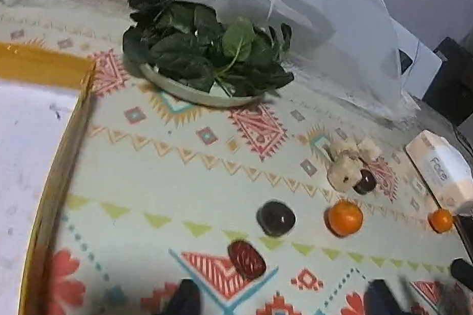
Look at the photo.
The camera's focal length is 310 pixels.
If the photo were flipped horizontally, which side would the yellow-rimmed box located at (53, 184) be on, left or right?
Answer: right
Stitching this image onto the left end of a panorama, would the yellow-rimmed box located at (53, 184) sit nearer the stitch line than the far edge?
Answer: no
